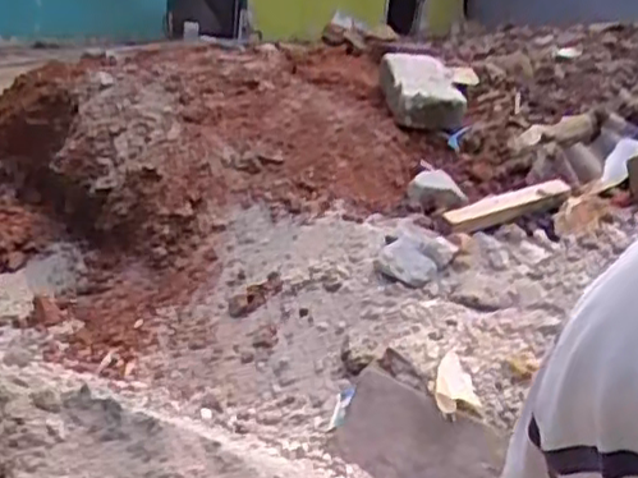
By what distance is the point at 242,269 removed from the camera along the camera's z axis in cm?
132.0

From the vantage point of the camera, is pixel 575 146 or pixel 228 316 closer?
pixel 228 316

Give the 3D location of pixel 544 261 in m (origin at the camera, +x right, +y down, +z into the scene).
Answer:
(0.353, 0.035, 1.322)

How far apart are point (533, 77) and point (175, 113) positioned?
822 mm

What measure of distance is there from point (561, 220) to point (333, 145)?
1.371 feet

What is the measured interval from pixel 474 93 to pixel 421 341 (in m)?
0.826

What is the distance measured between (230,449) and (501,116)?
1.081 m

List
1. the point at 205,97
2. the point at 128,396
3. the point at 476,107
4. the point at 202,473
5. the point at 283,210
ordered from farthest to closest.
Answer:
the point at 476,107
the point at 205,97
the point at 283,210
the point at 128,396
the point at 202,473

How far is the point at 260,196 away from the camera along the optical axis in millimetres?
1422

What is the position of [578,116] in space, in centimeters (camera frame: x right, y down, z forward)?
(51.9, -24.5, 169.0)

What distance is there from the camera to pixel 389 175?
1.512 m

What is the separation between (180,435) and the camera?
890 mm

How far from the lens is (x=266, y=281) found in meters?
1.277

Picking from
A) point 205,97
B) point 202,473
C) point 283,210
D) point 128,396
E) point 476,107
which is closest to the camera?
point 202,473

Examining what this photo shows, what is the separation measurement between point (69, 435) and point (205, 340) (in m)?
0.371

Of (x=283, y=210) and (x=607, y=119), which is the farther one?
(x=607, y=119)

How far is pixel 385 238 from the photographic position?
1.328 metres

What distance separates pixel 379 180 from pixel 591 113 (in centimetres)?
49.2

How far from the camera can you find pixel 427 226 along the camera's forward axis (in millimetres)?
1358

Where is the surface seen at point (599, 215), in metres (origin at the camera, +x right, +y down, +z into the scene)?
(0.466, -0.039, 1.408)

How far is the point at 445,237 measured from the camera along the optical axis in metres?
1.340

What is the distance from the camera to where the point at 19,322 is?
1.336m

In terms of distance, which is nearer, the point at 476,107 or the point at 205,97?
the point at 205,97
